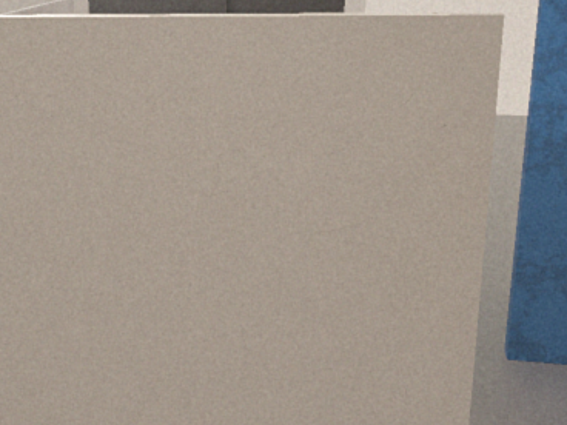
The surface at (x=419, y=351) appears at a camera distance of eighty-six centimetres.
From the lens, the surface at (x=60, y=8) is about two hundred thirty-two centimetres away.
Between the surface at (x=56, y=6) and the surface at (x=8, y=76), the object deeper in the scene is the surface at (x=56, y=6).
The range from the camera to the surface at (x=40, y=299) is eighty-nine centimetres.
